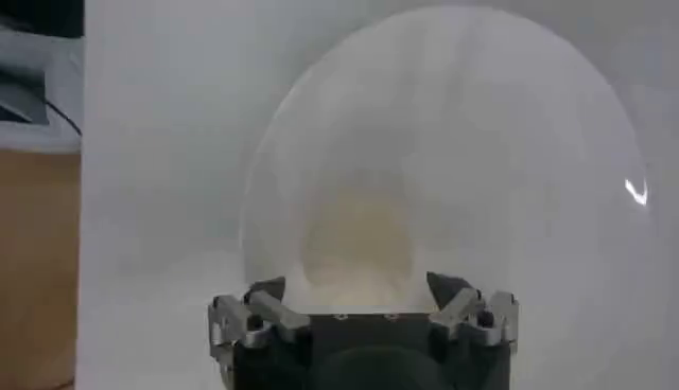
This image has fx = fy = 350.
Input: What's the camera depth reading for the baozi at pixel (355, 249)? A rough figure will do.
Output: 249 millimetres
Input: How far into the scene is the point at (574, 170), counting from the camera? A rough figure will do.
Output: 269 millimetres
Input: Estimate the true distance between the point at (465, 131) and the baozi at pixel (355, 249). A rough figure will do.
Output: 118 millimetres
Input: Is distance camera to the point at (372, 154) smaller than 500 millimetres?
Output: yes
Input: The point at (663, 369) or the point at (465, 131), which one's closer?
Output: the point at (465, 131)
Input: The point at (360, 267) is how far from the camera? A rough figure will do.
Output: 250 millimetres
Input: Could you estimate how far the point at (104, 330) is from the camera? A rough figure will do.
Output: 228 millimetres
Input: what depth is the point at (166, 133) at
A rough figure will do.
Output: 229 millimetres
